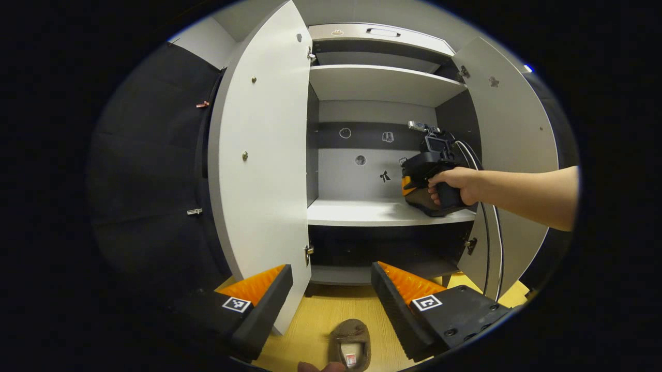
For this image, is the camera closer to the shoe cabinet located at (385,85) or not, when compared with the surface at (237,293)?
no
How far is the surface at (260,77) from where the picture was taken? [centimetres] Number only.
13.9
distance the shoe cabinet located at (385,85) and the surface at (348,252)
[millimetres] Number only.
654
